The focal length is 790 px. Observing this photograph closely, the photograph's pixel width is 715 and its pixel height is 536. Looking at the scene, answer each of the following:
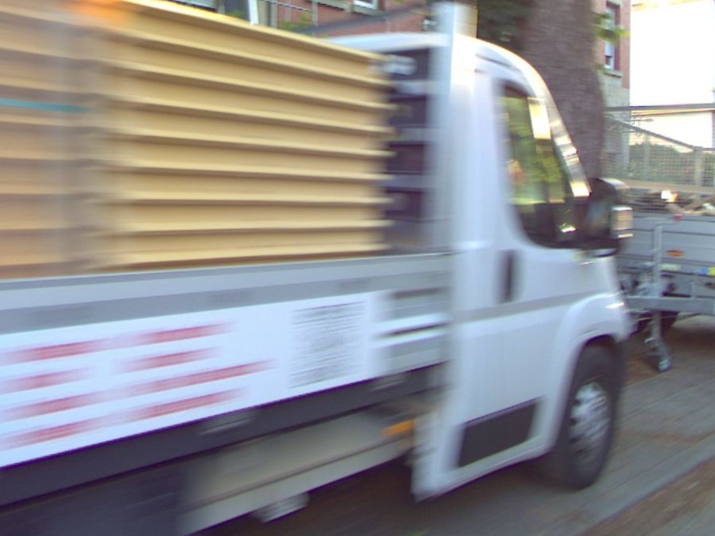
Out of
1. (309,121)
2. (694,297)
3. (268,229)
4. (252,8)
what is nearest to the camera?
(252,8)

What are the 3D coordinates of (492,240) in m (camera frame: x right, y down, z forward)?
(0.54, -0.12, 3.35)

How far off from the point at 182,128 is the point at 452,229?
4.53 feet

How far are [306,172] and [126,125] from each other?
79 cm

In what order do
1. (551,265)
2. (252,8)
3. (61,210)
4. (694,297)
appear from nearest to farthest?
1. (61,210)
2. (252,8)
3. (551,265)
4. (694,297)

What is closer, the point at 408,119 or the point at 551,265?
the point at 408,119

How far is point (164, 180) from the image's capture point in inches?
75.7

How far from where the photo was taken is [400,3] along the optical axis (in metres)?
3.15

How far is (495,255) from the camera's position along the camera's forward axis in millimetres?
3378

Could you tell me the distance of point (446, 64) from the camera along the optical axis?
121 inches

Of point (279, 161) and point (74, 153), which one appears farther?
point (279, 161)

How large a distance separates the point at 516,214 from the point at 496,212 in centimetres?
19

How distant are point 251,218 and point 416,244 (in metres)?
1.17

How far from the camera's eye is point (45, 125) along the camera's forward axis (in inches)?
81.4

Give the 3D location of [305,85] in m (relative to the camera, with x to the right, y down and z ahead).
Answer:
(-0.17, -0.57, 2.53)

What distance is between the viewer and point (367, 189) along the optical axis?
133 inches

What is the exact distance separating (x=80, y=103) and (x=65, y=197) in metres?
0.30

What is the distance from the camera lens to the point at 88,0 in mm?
1764

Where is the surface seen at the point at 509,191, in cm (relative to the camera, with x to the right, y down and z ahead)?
(62, -32, 342)

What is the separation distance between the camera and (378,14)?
11.0ft

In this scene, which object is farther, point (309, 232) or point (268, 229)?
point (309, 232)

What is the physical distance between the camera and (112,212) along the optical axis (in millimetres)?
1905

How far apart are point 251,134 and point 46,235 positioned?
2.15 feet
